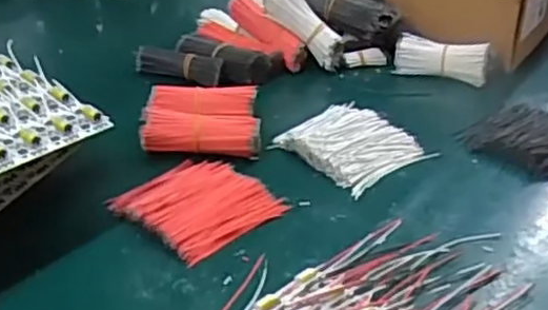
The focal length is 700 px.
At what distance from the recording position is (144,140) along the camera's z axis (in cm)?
54.6

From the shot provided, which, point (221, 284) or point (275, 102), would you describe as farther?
point (275, 102)

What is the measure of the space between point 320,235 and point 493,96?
263 mm

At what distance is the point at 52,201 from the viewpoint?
49.8 centimetres

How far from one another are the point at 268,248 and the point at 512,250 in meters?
0.159

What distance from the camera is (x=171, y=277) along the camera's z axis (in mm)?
430

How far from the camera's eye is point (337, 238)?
47.0 centimetres

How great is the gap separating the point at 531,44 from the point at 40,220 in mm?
497

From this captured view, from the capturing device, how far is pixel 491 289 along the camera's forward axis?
0.422 metres

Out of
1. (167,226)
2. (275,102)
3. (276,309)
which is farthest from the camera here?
(275,102)

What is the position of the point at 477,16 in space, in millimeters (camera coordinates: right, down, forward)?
(194, -132, 665)

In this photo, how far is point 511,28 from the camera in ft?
2.119

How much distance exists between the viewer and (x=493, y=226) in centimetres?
47.9

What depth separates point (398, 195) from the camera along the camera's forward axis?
1.689ft

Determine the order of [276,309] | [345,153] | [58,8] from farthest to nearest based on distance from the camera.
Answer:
[58,8], [345,153], [276,309]

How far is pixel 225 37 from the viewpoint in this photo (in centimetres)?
70.4

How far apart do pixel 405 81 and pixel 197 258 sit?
0.318m

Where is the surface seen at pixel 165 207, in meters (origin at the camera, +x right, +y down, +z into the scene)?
(-0.074, 0.035, 0.472)

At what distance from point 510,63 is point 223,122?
29.5 centimetres

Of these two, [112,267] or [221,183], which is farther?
[221,183]

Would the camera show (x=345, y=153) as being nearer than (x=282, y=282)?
No

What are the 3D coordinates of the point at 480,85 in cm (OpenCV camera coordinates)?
(19.4, -6.5, 65.4)

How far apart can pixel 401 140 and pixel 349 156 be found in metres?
0.054
